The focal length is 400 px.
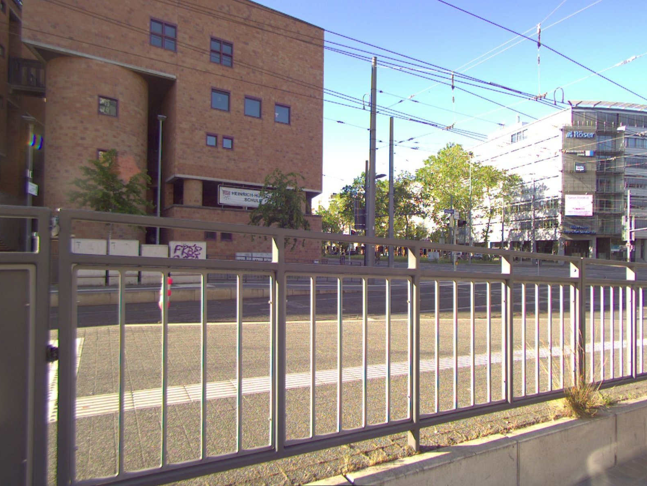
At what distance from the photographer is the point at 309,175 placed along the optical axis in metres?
34.1

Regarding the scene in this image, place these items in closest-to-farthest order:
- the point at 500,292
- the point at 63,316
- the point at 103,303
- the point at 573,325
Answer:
the point at 573,325
the point at 63,316
the point at 103,303
the point at 500,292

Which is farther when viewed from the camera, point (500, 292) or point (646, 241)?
point (646, 241)

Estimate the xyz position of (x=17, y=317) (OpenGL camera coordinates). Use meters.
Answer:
(-5.78, -1.35, -7.72)

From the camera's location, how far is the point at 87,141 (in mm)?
25628

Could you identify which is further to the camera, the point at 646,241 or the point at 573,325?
the point at 646,241

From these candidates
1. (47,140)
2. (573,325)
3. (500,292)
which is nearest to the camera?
(573,325)

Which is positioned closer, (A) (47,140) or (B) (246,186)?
(A) (47,140)

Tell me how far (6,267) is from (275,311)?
27.4ft

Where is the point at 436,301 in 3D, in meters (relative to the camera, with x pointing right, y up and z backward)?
(3.00, -1.50, -10.49)

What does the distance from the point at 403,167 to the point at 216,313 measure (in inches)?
2226

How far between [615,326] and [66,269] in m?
13.5

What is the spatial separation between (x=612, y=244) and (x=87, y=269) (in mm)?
78480

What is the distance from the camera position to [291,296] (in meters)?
11.7

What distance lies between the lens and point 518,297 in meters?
11.9

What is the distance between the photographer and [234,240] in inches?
1205

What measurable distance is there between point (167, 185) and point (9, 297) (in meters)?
23.3

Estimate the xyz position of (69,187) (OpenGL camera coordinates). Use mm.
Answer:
(-13047, 2746, -21008)

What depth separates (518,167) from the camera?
74.3 m

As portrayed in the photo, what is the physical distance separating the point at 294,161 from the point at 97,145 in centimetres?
1416

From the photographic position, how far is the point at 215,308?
913cm

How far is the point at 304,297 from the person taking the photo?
38.5ft

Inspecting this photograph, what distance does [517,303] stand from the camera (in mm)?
10183
